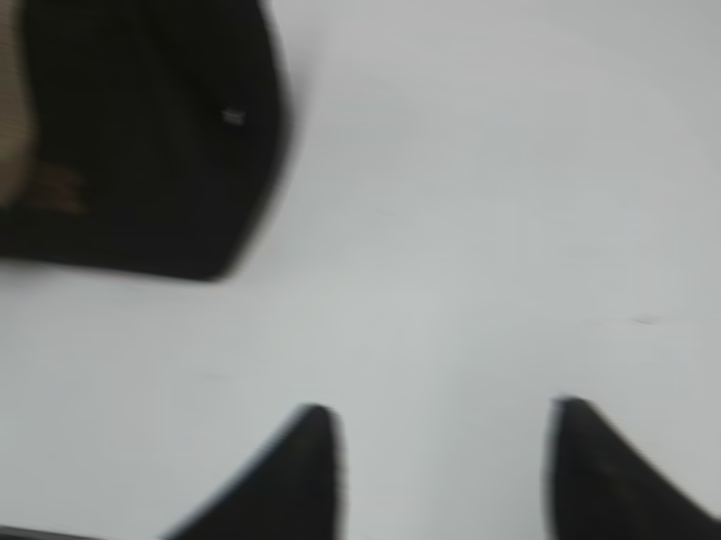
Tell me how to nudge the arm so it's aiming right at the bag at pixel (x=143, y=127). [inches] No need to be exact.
left: 6 inches, up: 1 inch
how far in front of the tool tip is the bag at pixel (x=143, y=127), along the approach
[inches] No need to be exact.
10 inches
